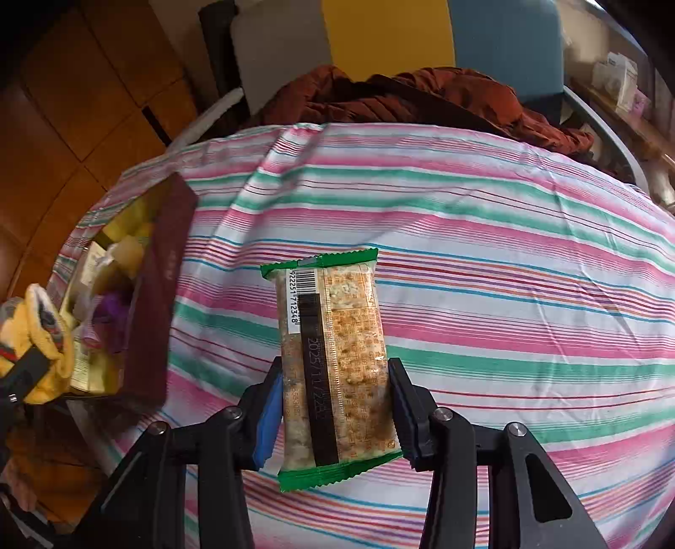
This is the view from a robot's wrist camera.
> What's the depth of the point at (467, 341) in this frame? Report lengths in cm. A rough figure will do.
16cm
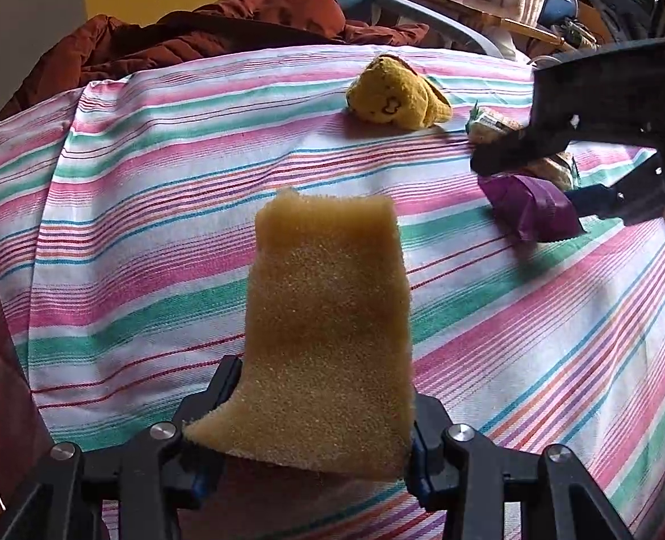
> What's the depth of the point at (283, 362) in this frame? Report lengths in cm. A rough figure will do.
8cm
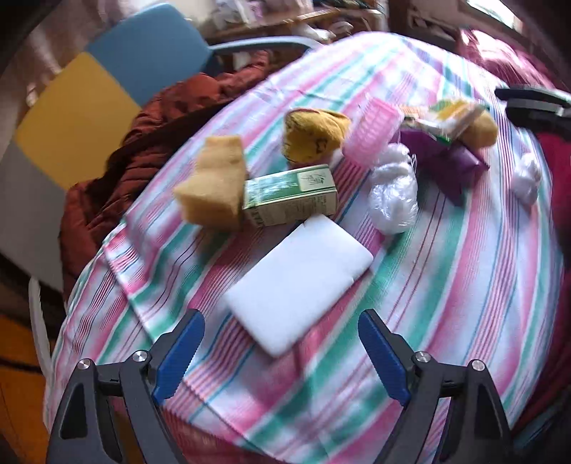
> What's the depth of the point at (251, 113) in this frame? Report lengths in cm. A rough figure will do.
26cm
